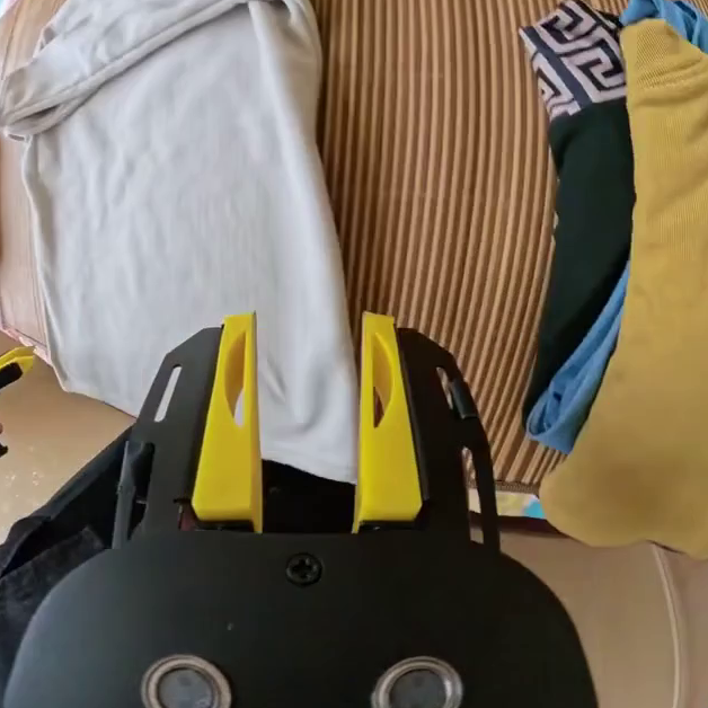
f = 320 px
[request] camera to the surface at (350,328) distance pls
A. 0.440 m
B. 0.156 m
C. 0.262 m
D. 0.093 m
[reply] C. 0.262 m
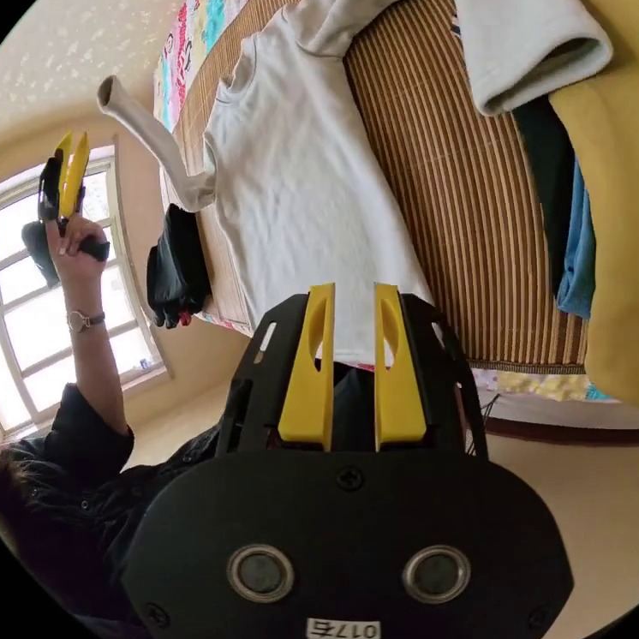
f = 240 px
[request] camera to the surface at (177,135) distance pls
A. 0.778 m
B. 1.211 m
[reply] A. 0.778 m
